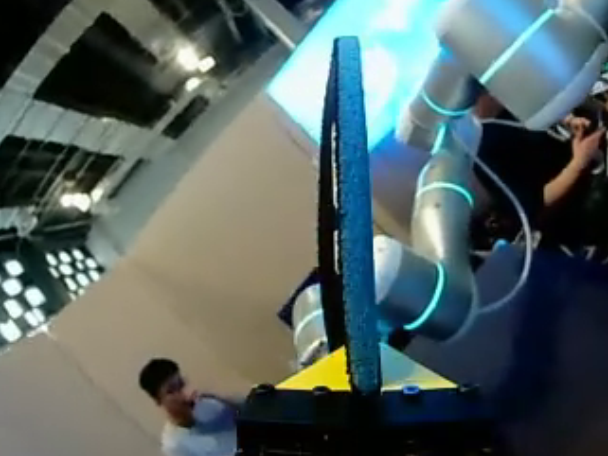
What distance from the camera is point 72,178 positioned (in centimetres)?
642.2

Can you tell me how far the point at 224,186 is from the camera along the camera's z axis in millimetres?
2522

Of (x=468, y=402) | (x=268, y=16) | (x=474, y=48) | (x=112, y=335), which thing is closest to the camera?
(x=468, y=402)

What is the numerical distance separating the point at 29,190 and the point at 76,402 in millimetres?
5077

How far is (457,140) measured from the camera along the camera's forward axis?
0.574 metres

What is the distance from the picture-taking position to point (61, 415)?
71.04 inches

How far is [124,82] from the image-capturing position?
554.4 centimetres

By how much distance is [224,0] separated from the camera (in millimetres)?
5547

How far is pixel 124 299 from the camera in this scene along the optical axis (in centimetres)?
261.6

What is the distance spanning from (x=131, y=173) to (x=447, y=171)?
25.000 feet

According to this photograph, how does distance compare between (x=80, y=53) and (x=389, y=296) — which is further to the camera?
(x=80, y=53)

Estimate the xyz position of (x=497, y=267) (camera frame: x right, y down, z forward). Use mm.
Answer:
(514, 115, 986)

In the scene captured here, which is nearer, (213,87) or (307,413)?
(307,413)

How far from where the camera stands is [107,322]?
2.439 metres

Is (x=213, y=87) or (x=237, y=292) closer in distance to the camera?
(x=237, y=292)

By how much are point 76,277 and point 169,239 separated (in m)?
5.195

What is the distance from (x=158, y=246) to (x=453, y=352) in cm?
229.9

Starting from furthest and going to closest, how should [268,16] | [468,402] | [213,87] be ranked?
1. [213,87]
2. [268,16]
3. [468,402]

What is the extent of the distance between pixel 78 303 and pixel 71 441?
957mm

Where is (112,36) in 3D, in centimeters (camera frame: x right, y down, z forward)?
(-272.1, -248.2, 457.7)

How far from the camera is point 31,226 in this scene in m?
6.123

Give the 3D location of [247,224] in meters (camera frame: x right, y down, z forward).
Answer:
(-0.366, -0.021, 2.557)

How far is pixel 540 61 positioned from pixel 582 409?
496 mm
